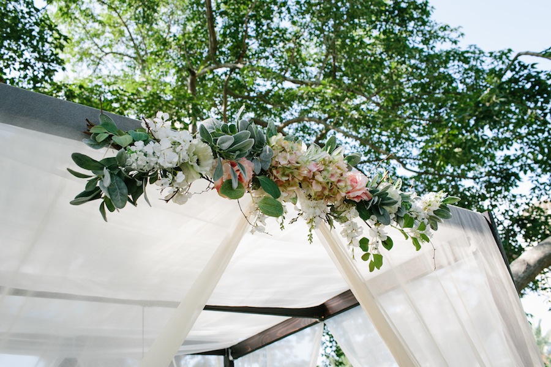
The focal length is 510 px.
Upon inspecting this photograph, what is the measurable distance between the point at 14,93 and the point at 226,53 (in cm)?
583

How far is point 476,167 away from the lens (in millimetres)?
6613

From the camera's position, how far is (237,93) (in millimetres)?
6793

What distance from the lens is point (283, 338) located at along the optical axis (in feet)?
13.8

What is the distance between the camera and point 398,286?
79.7 inches

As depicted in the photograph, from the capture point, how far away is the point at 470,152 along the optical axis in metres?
5.41

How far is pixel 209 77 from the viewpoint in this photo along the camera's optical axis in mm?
7301

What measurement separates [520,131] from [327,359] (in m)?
3.98

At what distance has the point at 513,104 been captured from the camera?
524 centimetres

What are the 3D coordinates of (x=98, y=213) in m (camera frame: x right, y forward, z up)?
(-0.50, 1.42, -0.08)

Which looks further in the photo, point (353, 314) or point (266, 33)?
point (266, 33)

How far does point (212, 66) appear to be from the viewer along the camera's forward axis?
21.7 ft

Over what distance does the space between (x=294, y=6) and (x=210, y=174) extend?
18.8ft

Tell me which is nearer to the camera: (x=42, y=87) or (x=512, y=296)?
(x=512, y=296)

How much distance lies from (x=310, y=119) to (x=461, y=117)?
5.69ft

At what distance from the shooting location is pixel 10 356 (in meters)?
1.25

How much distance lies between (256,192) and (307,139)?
550 cm

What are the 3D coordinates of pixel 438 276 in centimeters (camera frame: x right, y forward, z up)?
(71, 219, -40)

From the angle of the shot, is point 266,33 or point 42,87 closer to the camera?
point 42,87

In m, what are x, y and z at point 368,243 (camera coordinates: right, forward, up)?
(0.33, 1.81, -0.21)

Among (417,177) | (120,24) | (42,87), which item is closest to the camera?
(42,87)

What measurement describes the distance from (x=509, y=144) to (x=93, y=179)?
214 inches

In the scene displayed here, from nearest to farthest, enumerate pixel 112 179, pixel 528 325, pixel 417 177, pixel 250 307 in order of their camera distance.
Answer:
pixel 112 179 → pixel 528 325 → pixel 250 307 → pixel 417 177
